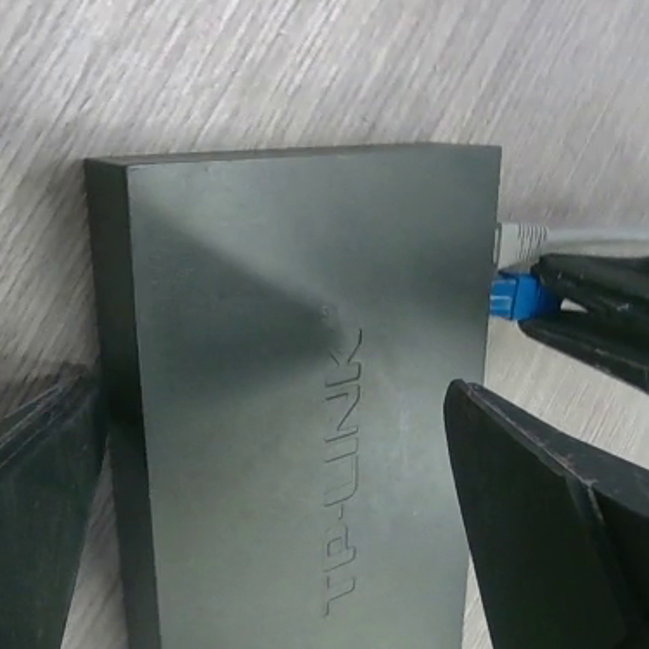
Measured at the fingertips, my distance to the dark-grey rectangular switch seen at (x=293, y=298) is 0.021 m.
